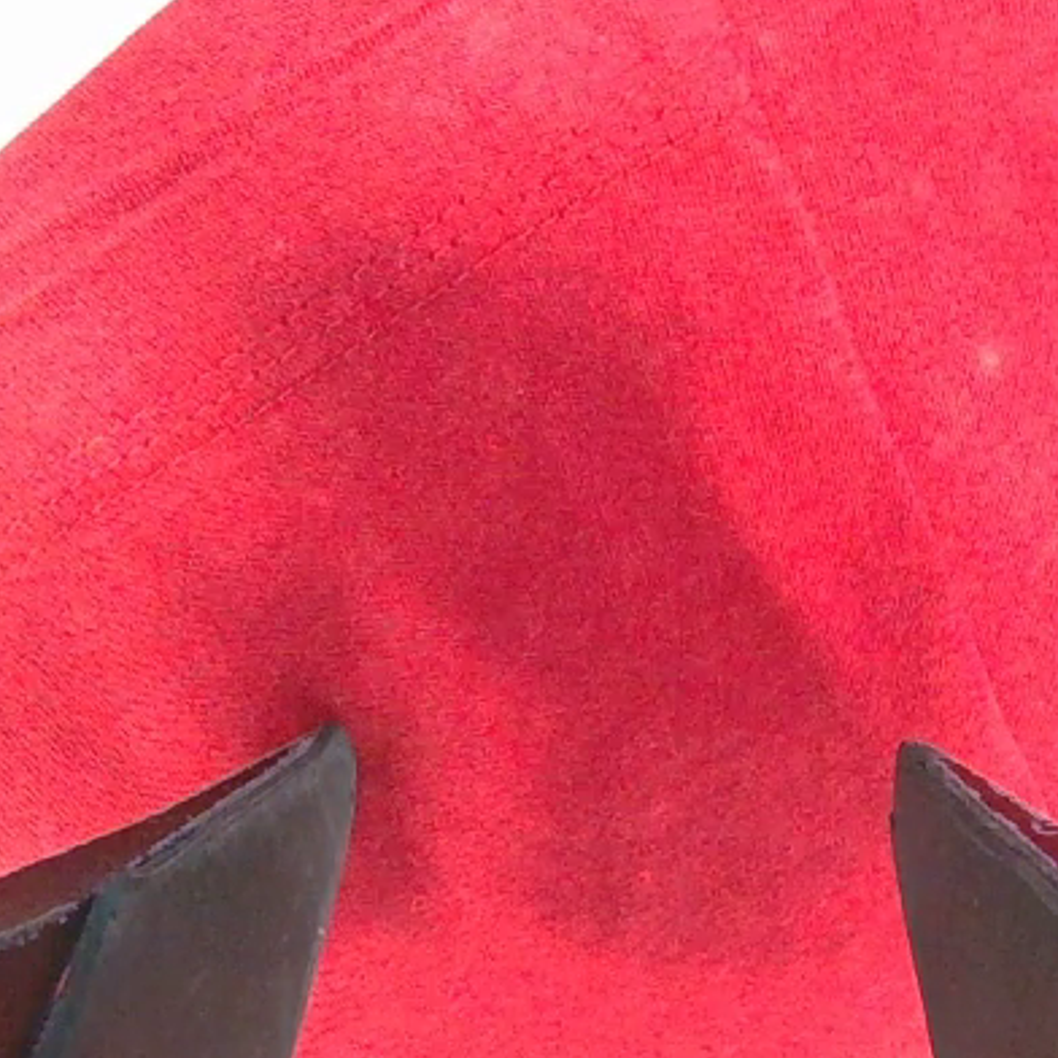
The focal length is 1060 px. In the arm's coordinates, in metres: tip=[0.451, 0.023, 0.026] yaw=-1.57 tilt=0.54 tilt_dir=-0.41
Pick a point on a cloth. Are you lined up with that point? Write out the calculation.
Cloth: pixel (649, 400)
Going straight down, the gripper lands at: (604, 725)
Gap right in the picture ≈ 0.007 m
Gap up in the picture ≈ 0.049 m
Picture right, in the arm's axes = (cos(yaw), sin(yaw)) = (cos(-1.57), sin(-1.57)) = (0.001, -1.000)
Picture up, in the arm's axes = (-sin(yaw), cos(yaw)) = (1.000, 0.001)
Move = gap right · picture right + gap up · picture up = 0.007 · (0.001, -1.000) + 0.049 · (1.000, 0.001) = (0.049, -0.007) m
New position = tip + move = (0.451, 0.023) + (0.049, -0.007) = (0.500, 0.016) m
Distance to move = √(0.049² + (-0.007)²) = 0.049 m
Lined up (within 0.02 m)? 0.049 ≥ 0.02, so no
